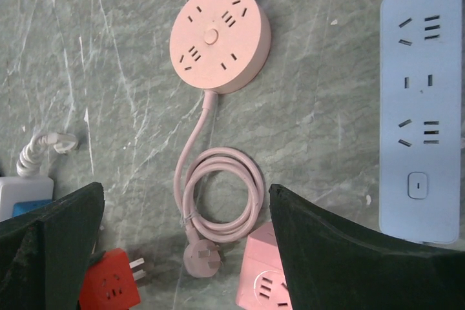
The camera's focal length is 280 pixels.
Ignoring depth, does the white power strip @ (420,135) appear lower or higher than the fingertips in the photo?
The white power strip @ (420,135) is higher in the photo.

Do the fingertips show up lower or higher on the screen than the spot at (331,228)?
The fingertips are higher in the photo.

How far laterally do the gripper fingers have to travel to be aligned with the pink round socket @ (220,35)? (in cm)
Maybe 2.8 cm right.

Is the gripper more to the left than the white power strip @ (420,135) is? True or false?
True.

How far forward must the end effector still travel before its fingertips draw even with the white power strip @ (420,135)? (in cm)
Around 5.0 cm forward.

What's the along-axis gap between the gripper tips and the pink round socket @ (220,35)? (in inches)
It's 6.9 in.

